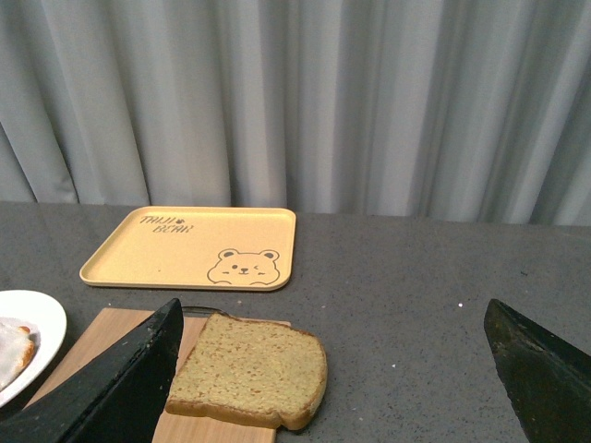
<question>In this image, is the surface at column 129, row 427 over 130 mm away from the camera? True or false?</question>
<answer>False.</answer>
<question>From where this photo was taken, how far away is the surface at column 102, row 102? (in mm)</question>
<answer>About 624 mm.</answer>
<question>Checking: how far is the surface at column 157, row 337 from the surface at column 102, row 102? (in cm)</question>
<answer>About 66.3 cm.</answer>
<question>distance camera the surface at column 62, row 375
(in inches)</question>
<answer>About 15.0 in.</answer>
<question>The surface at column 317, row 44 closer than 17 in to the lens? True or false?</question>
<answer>False.</answer>
